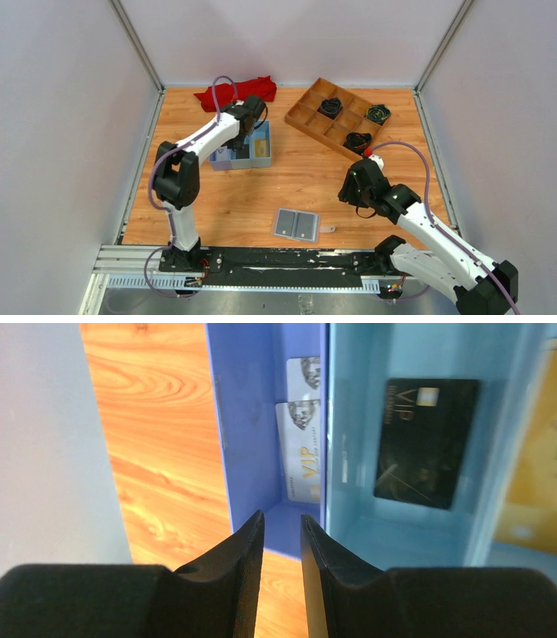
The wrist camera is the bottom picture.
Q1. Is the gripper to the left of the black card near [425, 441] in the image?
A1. yep

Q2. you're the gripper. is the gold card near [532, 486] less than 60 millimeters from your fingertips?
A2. nope

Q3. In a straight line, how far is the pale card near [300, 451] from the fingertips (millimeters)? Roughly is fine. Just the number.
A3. 100

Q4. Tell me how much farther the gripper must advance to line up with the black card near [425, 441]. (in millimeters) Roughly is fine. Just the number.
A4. 62

